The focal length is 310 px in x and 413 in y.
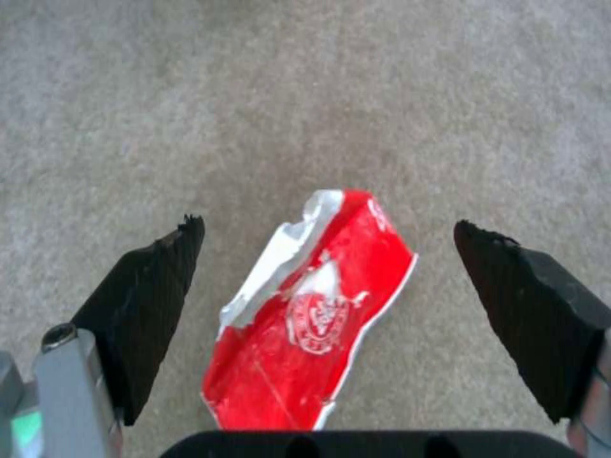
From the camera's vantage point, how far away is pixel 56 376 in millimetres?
60

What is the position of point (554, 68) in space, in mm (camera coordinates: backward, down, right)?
(-360, -143, 291)

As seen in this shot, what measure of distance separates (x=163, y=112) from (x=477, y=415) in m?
0.31

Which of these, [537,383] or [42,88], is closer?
[537,383]

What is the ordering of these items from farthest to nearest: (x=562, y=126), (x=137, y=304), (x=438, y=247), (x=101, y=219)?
(x=562, y=126), (x=438, y=247), (x=101, y=219), (x=137, y=304)

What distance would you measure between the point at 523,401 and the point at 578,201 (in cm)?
17.4

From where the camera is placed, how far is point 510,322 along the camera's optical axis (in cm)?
9.2

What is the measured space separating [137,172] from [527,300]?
25.3cm

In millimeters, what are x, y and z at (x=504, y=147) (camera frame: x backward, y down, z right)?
(-312, -63, 202)

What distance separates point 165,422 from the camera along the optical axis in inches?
7.80

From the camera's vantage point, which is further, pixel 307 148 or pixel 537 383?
pixel 307 148

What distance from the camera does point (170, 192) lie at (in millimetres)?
241

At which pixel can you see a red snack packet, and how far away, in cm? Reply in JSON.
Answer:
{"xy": [312, 312], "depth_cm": 19.3}

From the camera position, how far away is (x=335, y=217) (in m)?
0.20

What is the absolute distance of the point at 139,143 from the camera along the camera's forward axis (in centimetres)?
24.8

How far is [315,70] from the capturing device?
29.9 centimetres

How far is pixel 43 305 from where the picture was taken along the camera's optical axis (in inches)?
8.07

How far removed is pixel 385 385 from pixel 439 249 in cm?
10.1
